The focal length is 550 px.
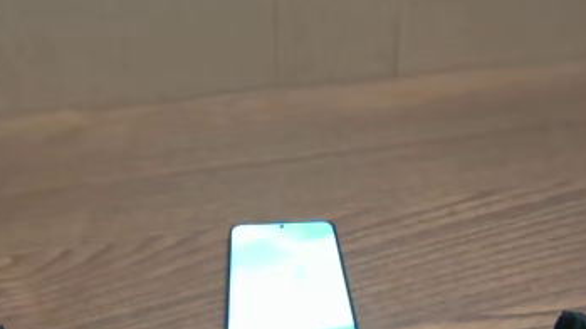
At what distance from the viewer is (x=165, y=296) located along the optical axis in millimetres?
344

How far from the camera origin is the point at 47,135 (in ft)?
1.754

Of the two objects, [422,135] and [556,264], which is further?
[422,135]

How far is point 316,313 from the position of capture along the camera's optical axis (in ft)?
1.059

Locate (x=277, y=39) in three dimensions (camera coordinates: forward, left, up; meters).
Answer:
(0.615, 0.018, 0.141)

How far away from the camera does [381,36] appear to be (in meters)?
0.643

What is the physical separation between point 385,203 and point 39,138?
1.132 ft

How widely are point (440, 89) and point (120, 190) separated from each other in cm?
37.7

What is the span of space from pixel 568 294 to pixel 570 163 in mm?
176

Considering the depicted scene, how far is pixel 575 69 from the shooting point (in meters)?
0.679

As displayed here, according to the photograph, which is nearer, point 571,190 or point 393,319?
point 393,319

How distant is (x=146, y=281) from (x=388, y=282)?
158 mm

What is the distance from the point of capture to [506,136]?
529 millimetres

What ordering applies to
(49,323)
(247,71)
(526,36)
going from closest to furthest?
(49,323)
(247,71)
(526,36)

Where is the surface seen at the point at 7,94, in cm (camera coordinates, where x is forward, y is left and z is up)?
(57.1, 30.9, 7.6)

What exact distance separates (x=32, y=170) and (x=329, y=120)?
29.0 centimetres

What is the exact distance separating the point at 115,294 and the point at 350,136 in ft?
0.900

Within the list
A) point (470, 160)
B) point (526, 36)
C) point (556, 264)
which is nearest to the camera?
point (556, 264)

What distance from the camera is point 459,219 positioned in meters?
0.417

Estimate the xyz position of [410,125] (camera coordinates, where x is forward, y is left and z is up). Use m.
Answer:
(0.551, -0.116, 0.039)

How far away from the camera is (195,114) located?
0.577 meters

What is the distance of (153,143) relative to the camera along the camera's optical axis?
1.709ft

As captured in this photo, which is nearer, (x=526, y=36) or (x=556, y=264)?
(x=556, y=264)
